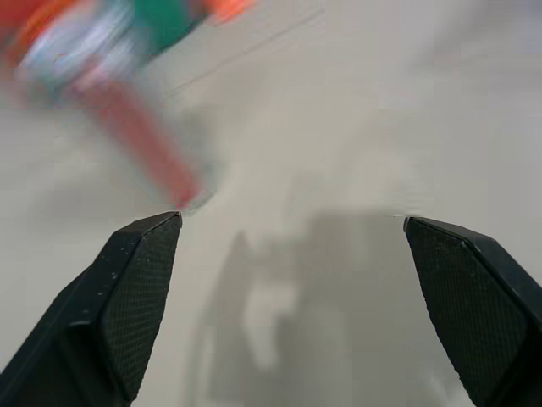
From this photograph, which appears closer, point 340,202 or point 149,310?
point 149,310

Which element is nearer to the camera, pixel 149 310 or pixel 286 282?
pixel 149 310

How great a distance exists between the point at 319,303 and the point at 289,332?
19 mm

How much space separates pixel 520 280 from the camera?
0.064 meters

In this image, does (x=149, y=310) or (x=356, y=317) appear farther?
(x=356, y=317)

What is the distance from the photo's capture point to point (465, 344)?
72 mm

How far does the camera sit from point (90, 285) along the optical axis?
6.3 cm

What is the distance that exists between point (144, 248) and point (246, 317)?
9.6cm

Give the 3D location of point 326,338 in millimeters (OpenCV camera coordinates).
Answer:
(23, 55, 138)

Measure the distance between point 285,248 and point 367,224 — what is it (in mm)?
44

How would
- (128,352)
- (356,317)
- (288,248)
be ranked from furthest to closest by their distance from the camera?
1. (288,248)
2. (356,317)
3. (128,352)

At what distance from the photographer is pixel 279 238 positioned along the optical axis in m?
0.182

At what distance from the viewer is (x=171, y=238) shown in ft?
0.313

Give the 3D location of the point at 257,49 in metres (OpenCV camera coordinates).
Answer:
(-0.013, -0.163, 0.350)

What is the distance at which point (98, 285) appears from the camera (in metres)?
0.063

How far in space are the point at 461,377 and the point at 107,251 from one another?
81 millimetres

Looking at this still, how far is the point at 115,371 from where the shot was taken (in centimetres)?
6.2

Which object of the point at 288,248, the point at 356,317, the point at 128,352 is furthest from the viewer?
the point at 288,248

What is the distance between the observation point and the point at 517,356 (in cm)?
5.9

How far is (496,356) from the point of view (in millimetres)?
64

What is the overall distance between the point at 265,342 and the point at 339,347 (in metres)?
0.034

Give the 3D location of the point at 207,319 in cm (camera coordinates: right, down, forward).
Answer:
(-3.1, 5.7, 16.5)

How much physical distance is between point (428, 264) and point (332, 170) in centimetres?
11.7
